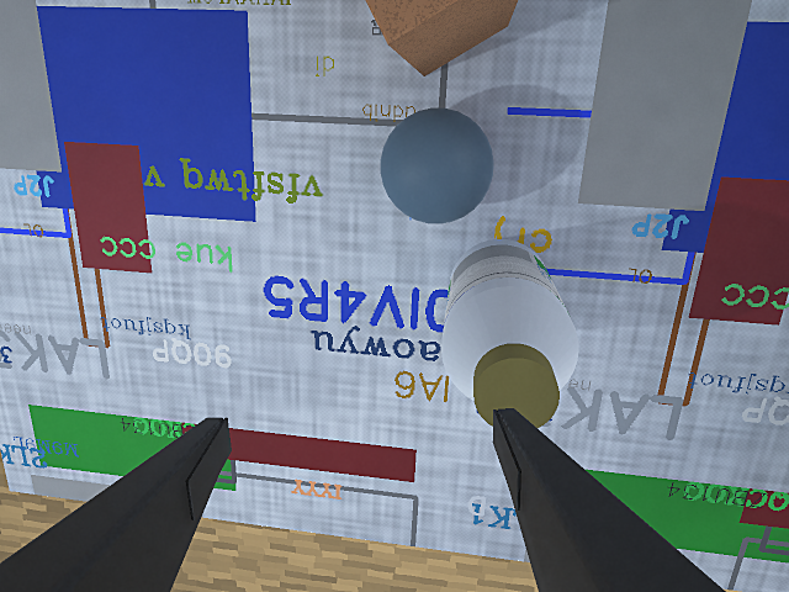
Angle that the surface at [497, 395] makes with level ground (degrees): 0 degrees
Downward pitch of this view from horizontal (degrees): 70 degrees
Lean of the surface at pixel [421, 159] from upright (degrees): 73 degrees
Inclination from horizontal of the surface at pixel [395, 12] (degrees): 0 degrees
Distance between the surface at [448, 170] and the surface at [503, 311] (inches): 2.9 in
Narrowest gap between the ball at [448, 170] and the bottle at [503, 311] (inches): 0.9 in
